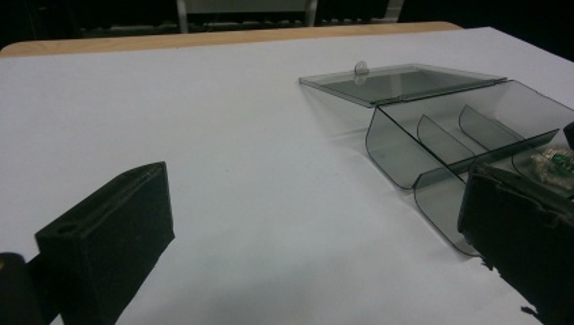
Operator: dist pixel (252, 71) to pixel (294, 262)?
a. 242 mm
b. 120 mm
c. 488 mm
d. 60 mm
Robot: a. 242 mm
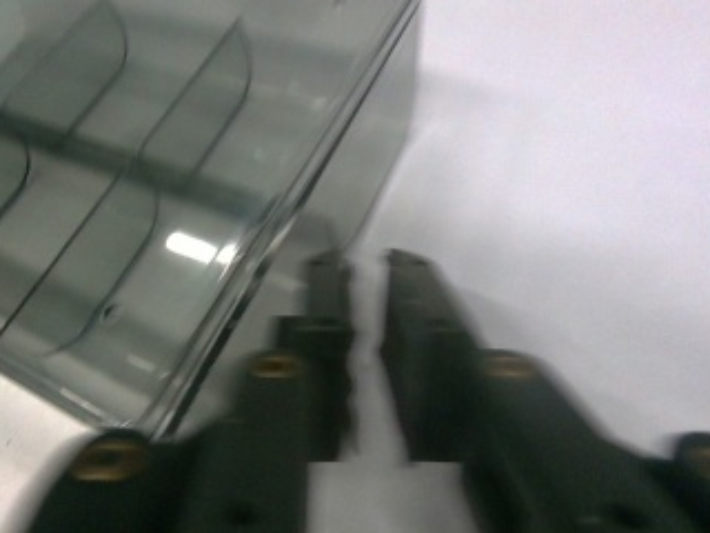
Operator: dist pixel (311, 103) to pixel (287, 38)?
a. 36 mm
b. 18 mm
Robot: a. 36 mm
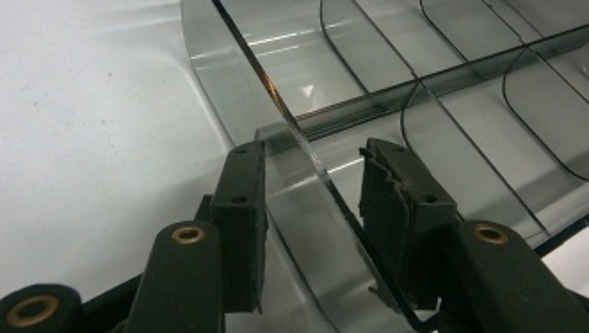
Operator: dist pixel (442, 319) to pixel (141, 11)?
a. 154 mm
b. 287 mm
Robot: a. 154 mm
